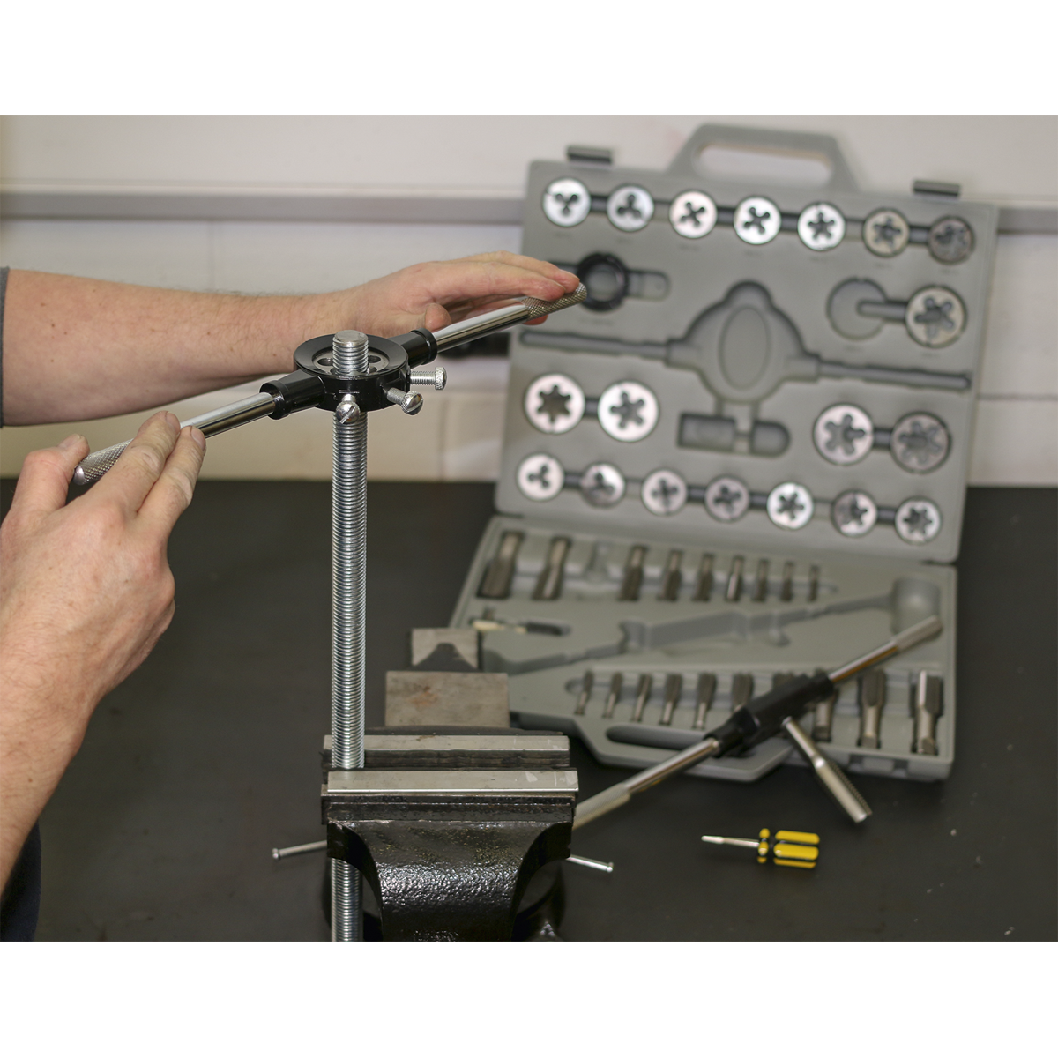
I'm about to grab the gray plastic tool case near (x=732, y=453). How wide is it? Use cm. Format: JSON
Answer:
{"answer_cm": 46.9}
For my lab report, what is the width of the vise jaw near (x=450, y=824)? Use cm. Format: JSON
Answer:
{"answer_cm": 14.6}
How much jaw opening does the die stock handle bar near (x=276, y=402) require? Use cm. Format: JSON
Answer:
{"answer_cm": 7.2}
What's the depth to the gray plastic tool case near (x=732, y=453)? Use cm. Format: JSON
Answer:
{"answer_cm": 186.3}
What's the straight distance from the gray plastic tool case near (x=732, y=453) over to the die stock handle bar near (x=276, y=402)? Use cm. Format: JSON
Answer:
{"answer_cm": 83.0}
